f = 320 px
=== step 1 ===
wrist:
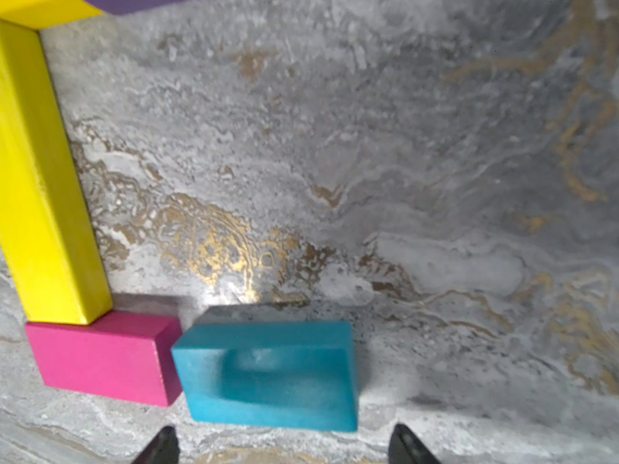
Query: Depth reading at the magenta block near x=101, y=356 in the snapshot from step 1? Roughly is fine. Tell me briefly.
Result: About 12 cm from the camera.
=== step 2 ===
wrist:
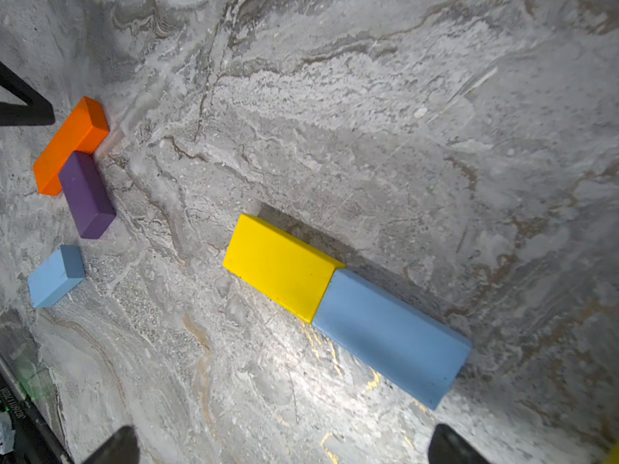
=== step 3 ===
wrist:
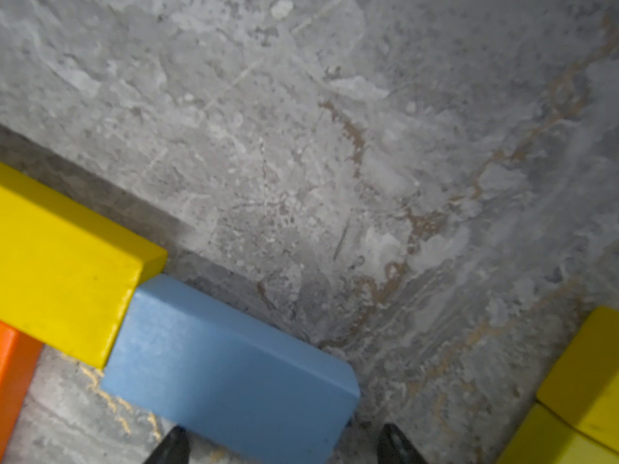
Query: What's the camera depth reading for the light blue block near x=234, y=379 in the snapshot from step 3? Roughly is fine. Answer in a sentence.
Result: The depth is 8 cm.
